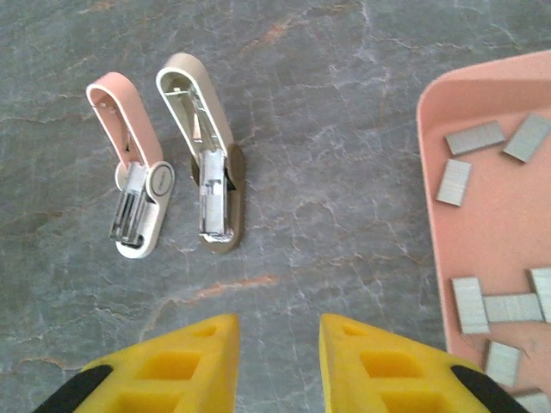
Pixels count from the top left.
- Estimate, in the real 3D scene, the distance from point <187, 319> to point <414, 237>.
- Around 14.4 cm, point to point.
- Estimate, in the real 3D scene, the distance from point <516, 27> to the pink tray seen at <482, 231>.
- Around 12.1 cm, point to point.
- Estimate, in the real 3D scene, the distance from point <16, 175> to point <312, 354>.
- Around 27.0 cm, point to point.
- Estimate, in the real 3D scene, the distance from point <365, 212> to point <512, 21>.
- Around 13.9 cm, point to point.
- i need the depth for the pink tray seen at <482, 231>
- It's 17.4 cm away.
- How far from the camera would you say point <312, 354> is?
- 18.5 cm from the camera.
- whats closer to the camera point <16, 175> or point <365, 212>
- Point <365, 212> is nearer the lens.
